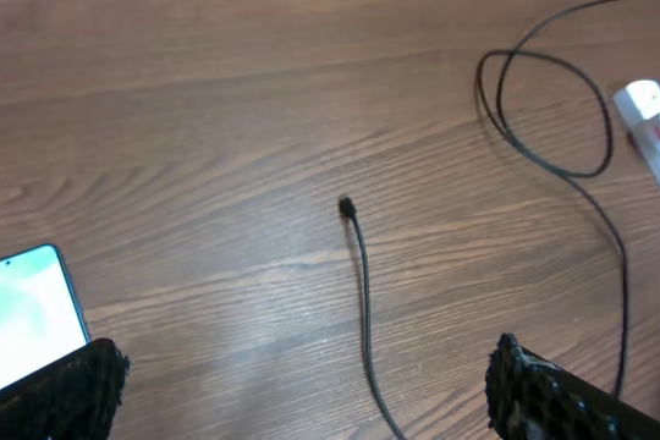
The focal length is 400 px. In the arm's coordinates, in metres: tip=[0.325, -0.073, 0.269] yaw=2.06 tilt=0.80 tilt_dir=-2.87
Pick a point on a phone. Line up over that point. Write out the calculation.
Phone: at (26, 323)
Spot straight below the gripper: (242, 355)
Error right in the image: about -0.173 m
Error up in the image: about 0.023 m
Image right, in the arm's axes = (cos(yaw), sin(yaw)) = (cos(2.06), sin(2.06)) = (-0.470, 0.883)
Image up, in the arm's axes = (-sin(yaw), cos(yaw)) = (-0.883, -0.470)
Move = error right * image right + error up * image up = -0.173 * (-0.470, 0.883) + 0.023 * (-0.883, -0.470) = (0.061, -0.164) m
New position = tip + move = (0.325, -0.073) + (0.061, -0.164) = (0.386, -0.237) m
Distance to move = sqrt(0.061^2 + (-0.164)^2) = 0.175 m
Lined up before moving (within 0.02 m)? 0.175 >= 0.02, so no
